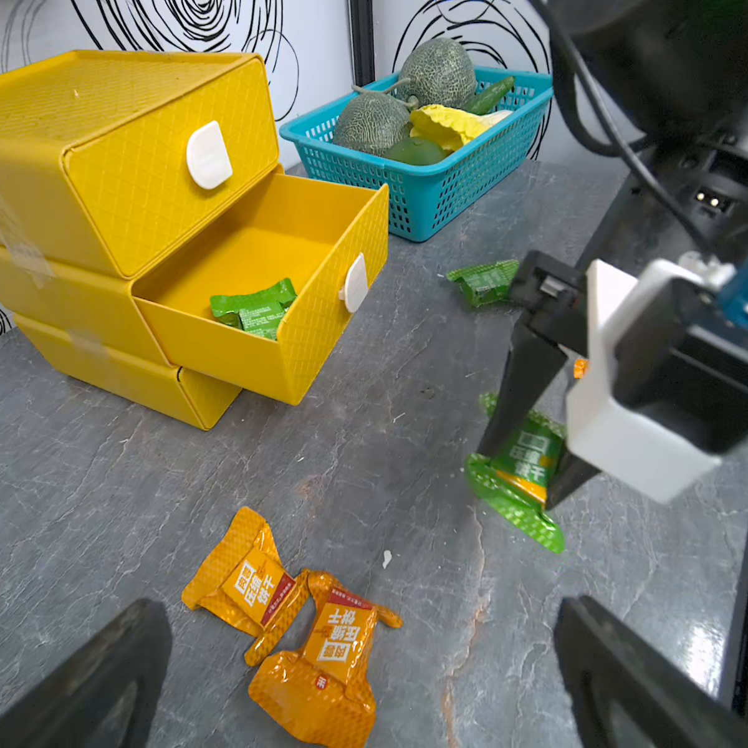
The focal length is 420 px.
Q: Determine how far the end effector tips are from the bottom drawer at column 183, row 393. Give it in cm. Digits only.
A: 27.9
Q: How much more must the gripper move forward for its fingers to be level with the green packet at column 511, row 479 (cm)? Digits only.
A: 10.6
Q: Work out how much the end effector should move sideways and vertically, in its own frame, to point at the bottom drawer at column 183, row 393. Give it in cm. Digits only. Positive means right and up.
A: [-14.0, -7.3]
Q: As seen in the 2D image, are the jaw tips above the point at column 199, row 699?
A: yes
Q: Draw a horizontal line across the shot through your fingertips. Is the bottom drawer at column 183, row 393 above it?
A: yes
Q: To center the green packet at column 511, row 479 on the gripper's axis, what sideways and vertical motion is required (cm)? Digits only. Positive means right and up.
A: [7.7, -5.2]
